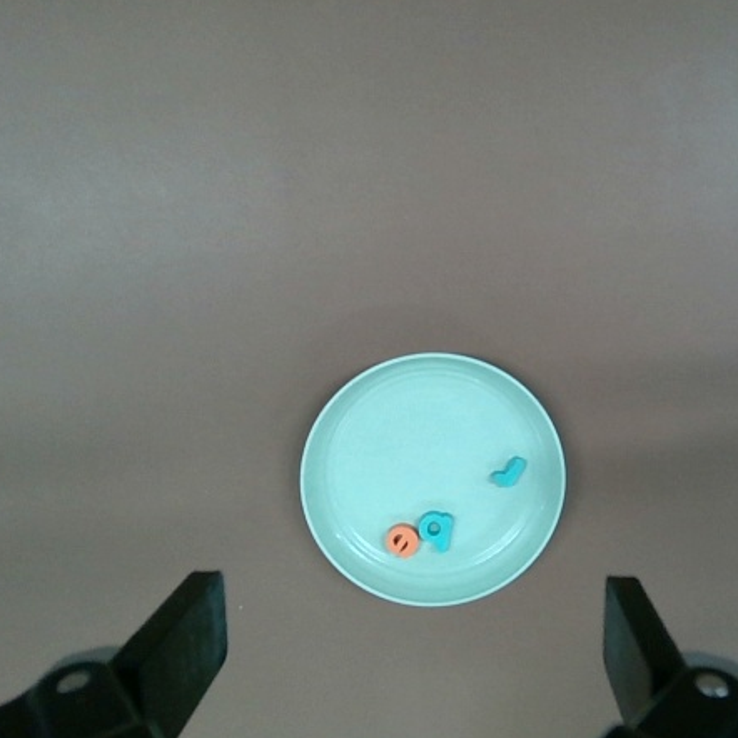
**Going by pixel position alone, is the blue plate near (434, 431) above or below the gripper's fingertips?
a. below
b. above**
b. above

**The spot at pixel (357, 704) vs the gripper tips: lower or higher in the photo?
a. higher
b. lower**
b. lower

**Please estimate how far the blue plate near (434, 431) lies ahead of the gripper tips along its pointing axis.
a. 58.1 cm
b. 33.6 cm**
b. 33.6 cm

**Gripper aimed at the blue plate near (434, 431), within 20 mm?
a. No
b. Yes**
a. No

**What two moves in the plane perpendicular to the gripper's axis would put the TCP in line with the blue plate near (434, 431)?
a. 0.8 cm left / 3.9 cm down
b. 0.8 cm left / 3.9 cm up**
a. 0.8 cm left / 3.9 cm down

